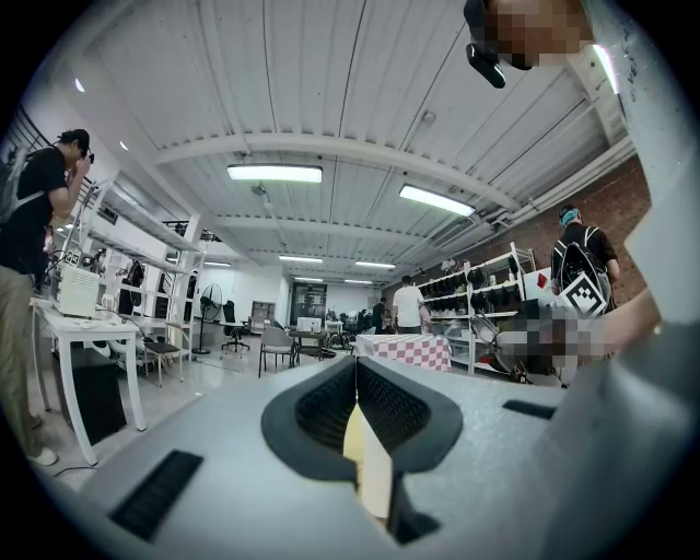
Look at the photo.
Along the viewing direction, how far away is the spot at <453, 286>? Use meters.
3.075
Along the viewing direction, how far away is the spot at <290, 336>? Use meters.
2.553
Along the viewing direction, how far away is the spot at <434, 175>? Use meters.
1.764
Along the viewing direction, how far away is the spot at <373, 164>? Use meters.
1.938
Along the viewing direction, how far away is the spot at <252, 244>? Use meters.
4.387
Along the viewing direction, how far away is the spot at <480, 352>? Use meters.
2.392
